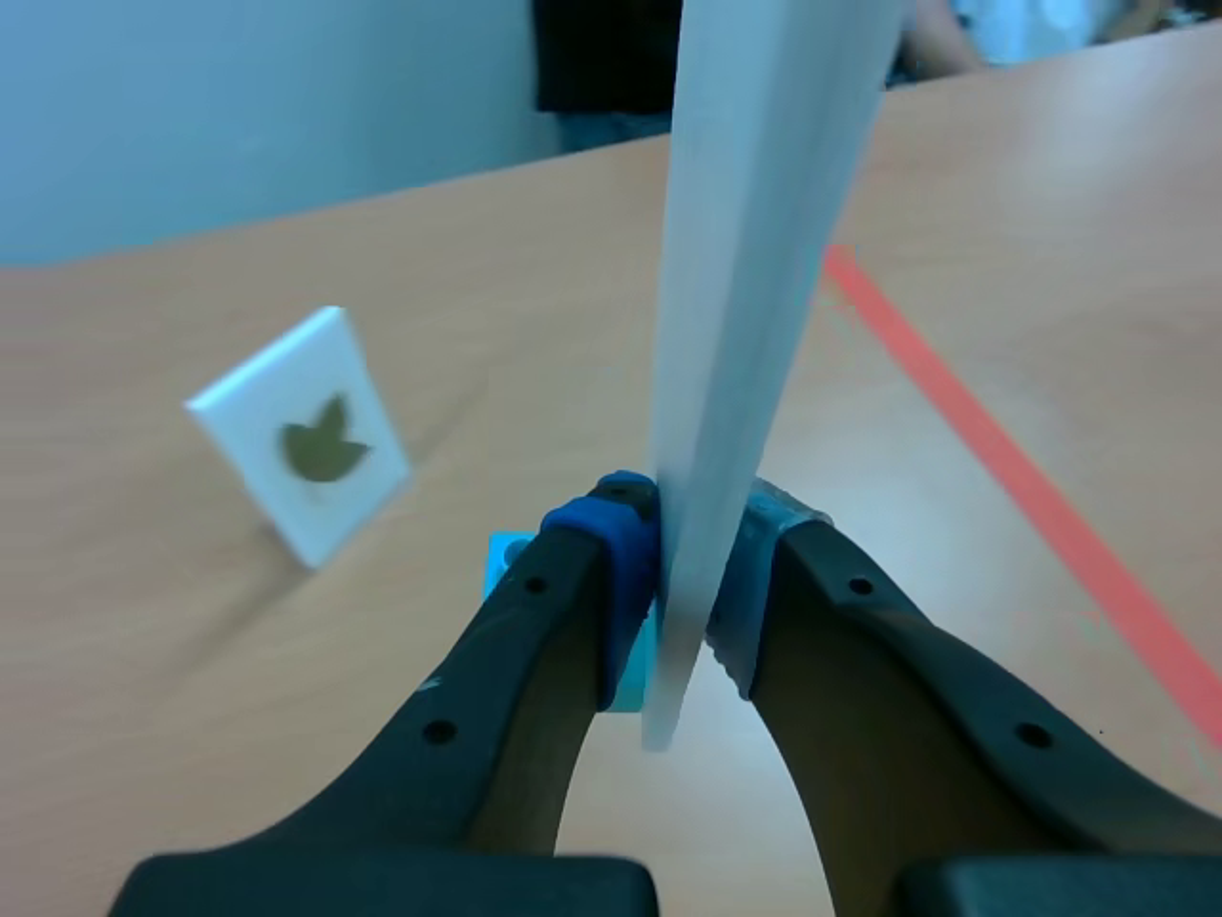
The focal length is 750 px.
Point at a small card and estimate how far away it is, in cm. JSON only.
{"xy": [306, 436], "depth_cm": 27.1}
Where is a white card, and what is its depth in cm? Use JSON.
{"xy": [753, 232], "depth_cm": 5.9}
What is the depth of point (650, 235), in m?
0.443
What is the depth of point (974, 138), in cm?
48.6
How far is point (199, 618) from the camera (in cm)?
30.6
